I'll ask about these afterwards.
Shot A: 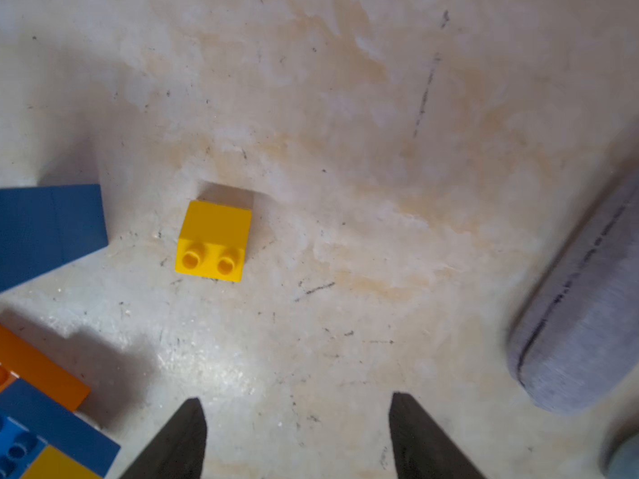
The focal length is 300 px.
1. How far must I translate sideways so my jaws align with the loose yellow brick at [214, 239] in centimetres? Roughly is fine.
That's 4 centimetres to the left.
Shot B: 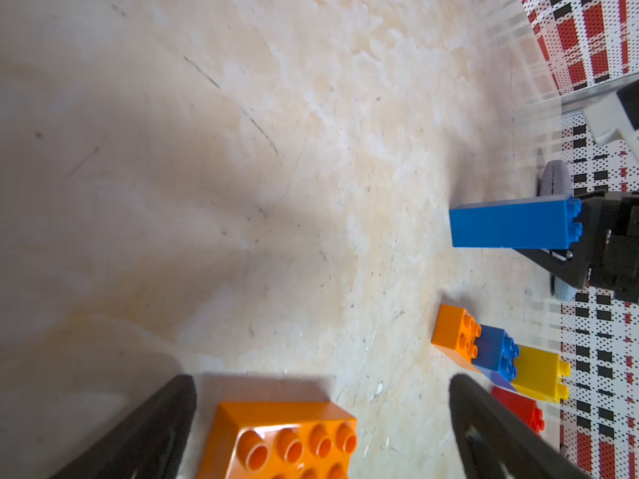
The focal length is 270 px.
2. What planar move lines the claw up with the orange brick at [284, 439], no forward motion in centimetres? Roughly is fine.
Move 1 centimetre to the left and 2 centimetres down to align with the orange brick at [284, 439].
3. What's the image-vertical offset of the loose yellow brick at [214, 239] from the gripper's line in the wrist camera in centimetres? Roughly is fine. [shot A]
You need 3 centimetres up.
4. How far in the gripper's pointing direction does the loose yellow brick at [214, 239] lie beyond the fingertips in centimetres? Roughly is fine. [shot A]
Approx. 7 centimetres.
